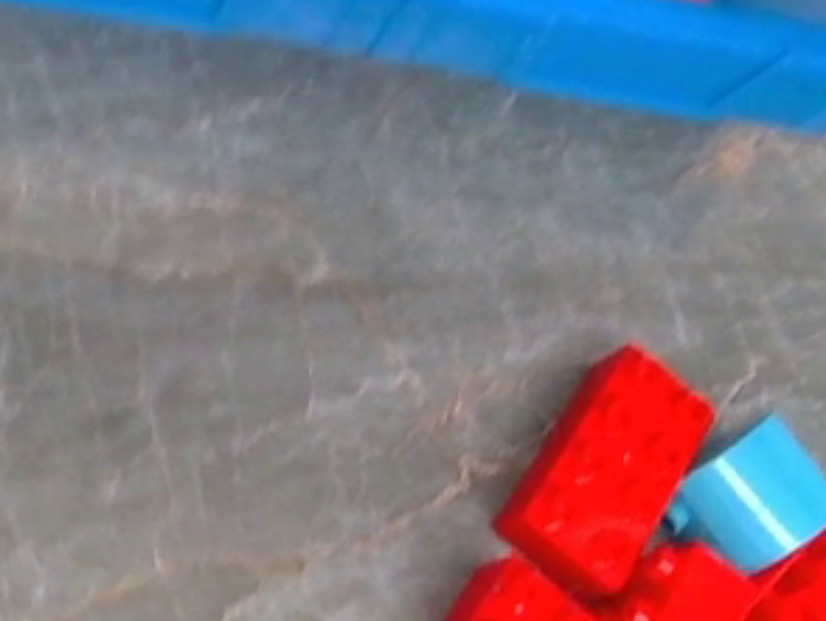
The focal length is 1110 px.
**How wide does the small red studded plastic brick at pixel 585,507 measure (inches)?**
1.4 in

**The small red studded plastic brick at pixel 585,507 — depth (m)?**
0.283 m

